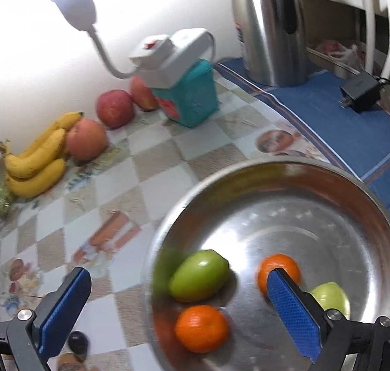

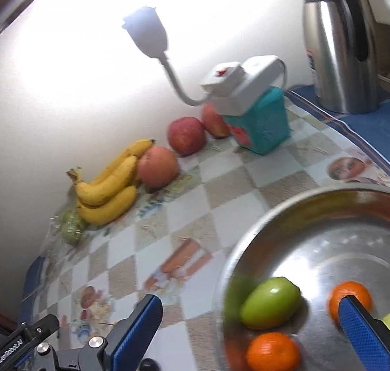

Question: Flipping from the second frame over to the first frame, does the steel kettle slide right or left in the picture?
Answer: left

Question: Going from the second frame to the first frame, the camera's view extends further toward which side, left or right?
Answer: right

